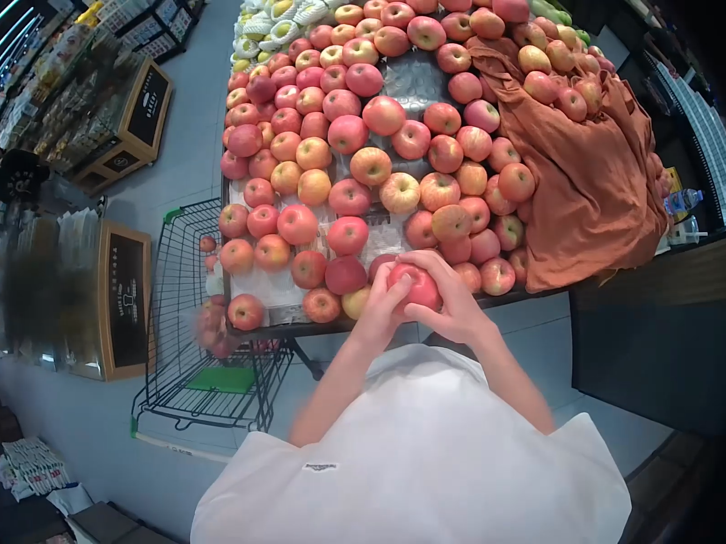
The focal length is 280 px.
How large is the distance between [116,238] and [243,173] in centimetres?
127.4

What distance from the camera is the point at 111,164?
129.1cm

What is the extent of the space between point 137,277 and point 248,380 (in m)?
1.138

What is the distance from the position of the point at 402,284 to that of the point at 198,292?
1.016 metres

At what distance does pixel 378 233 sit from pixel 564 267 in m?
0.425

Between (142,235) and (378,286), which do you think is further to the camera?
(142,235)

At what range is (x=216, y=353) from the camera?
97.1 cm

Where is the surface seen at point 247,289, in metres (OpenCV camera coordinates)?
(-0.257, 0.040, 0.583)

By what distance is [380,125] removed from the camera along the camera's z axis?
45.3cm

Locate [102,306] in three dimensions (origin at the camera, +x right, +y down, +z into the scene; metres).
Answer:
(-1.400, 0.200, 1.007)

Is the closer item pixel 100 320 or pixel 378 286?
pixel 378 286

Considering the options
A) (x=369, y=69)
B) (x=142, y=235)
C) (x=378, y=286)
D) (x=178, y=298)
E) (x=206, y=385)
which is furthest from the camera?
(x=142, y=235)

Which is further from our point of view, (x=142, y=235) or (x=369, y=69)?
(x=142, y=235)

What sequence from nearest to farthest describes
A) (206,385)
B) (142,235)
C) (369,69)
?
(369,69), (206,385), (142,235)

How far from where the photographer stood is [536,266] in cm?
49.3

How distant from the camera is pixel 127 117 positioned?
3.798 feet

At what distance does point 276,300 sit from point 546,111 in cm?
69.0

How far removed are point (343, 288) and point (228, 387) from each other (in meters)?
0.614

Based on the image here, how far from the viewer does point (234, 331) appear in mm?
562

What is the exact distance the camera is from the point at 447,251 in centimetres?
55.1

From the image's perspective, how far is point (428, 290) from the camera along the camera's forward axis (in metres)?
0.363

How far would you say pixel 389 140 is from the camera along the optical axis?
0.537 metres

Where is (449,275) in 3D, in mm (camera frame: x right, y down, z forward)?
(115, 5, 359)
